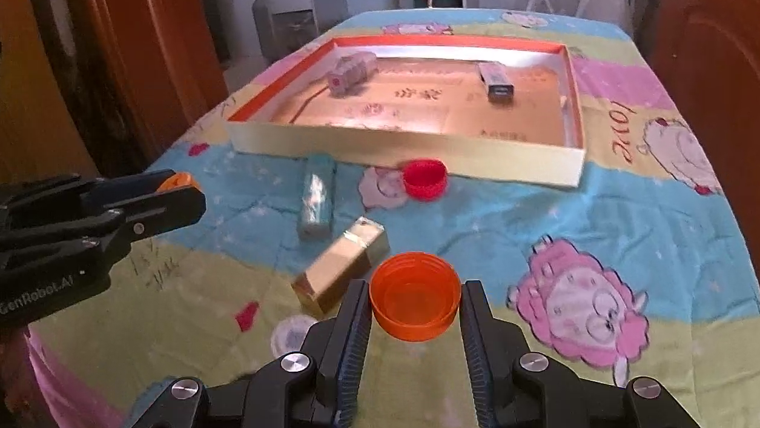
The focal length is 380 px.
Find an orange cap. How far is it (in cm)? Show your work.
Pixel: (416, 291)
Edges: (415, 252), (415, 341)
Apparent span = 341 - 252 = 89 px
True span ≈ 3.0 cm
Distance = focal length × true span / apparent span = 380 × 3.0 / 89 = 12.8 cm
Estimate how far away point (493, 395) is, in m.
0.07
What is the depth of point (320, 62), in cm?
44.0
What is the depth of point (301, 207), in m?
0.25
